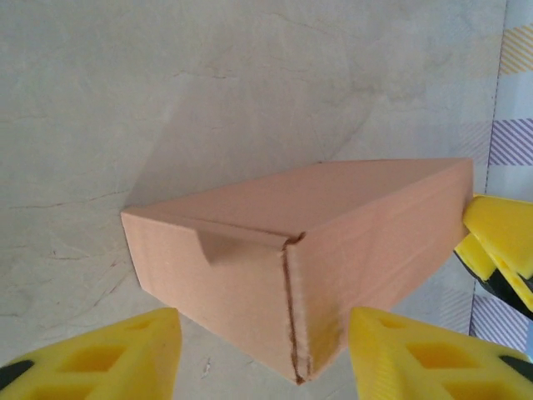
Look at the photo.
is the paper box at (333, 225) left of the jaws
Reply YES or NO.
NO
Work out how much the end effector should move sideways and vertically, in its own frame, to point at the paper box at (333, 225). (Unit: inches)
right 0.8 inches, then up 1.0 inches
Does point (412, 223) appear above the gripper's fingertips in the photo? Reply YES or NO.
YES
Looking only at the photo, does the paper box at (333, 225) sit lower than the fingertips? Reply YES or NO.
NO
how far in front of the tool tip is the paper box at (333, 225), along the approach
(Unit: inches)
0.5 inches
